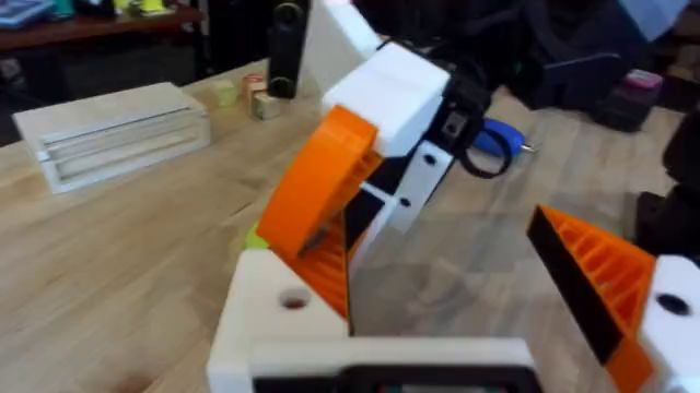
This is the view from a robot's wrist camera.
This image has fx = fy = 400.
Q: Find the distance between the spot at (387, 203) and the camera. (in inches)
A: approximately 9.2in
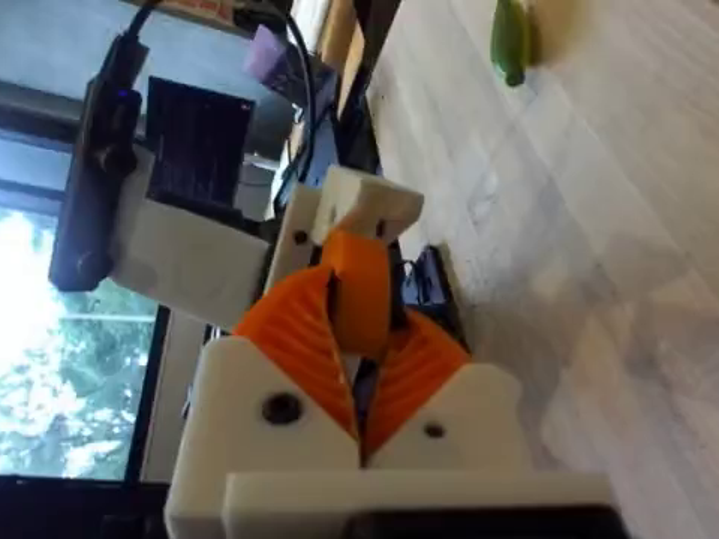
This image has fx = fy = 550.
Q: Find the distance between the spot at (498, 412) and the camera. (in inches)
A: approximately 5.7in
